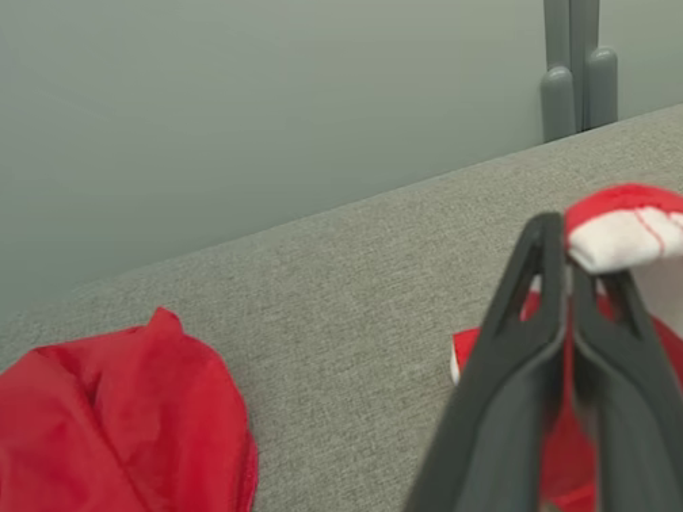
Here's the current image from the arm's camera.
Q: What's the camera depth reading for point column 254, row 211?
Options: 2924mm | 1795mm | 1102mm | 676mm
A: 676mm
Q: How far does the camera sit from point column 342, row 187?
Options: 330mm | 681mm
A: 681mm
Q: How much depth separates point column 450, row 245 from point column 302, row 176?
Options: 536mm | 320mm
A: 320mm
